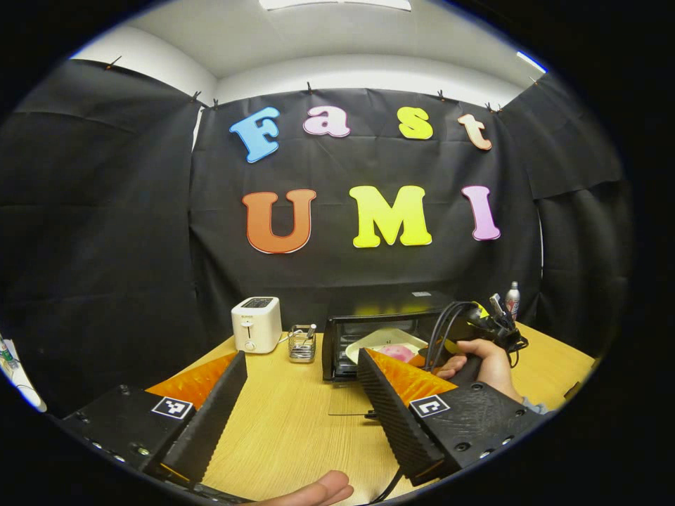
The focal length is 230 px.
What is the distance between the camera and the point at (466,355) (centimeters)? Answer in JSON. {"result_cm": 23.7}
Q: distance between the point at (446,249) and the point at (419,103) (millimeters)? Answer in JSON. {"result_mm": 936}
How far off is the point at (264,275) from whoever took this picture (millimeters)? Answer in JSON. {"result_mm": 813}
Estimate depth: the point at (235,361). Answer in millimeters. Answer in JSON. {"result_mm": 112}
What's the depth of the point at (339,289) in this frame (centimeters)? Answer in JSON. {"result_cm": 82.8}
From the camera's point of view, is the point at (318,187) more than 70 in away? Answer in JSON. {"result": false}
